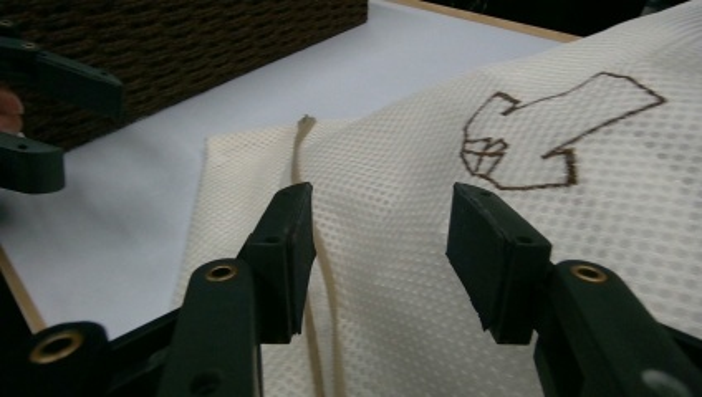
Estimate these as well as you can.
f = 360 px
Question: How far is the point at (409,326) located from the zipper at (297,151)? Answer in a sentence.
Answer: I'd say 13.7 centimeters.

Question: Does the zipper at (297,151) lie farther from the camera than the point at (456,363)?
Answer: Yes.

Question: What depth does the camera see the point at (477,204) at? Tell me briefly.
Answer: Close to 9.1 centimeters.

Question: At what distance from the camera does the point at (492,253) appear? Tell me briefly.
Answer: Estimated at 8.0 centimeters.

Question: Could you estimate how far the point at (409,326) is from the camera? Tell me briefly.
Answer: Around 14.2 centimeters.

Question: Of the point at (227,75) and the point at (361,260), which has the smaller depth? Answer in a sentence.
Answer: That would be the point at (361,260).

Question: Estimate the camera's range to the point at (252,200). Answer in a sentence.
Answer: Its depth is about 22.0 centimeters.

